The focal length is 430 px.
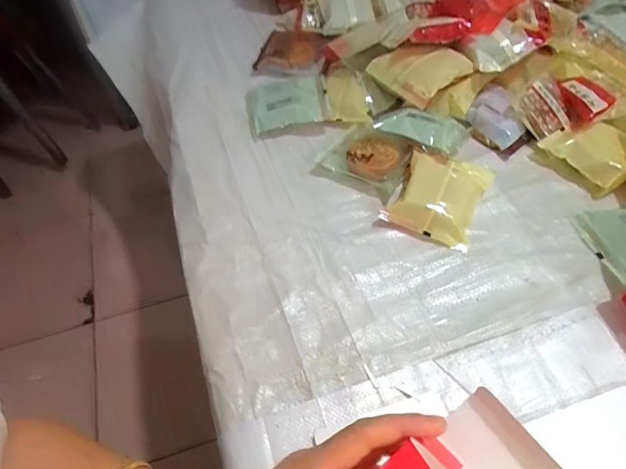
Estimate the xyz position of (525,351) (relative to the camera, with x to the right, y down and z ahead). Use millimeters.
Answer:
(220, 121, 444)

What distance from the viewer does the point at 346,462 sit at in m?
0.25

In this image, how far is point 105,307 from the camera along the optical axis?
146.6 cm

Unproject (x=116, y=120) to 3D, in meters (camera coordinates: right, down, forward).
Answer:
(-0.781, -0.455, 1.707)

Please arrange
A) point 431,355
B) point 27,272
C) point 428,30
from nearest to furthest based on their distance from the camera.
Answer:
point 431,355, point 428,30, point 27,272

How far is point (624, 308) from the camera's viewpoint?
1.499ft

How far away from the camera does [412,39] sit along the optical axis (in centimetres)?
58.5

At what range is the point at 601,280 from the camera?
0.48 m

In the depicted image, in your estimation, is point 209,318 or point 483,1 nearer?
point 209,318

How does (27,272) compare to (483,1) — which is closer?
(483,1)

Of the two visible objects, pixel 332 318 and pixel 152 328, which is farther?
pixel 152 328

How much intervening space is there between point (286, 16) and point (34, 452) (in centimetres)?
75.9

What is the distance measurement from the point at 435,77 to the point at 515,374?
0.39 metres

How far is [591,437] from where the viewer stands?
39.3 centimetres

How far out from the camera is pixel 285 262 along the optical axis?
521 millimetres

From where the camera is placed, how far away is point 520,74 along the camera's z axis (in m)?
0.62

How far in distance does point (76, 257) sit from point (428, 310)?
1.52 m

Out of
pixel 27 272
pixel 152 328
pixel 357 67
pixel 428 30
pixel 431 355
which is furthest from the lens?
pixel 27 272

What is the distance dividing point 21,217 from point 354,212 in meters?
1.47

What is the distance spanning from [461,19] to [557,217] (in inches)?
11.49

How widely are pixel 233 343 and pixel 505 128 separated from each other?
453 millimetres

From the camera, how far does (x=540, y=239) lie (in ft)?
1.70

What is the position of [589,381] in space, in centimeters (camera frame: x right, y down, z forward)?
(27.0, 14.4, 42.0)
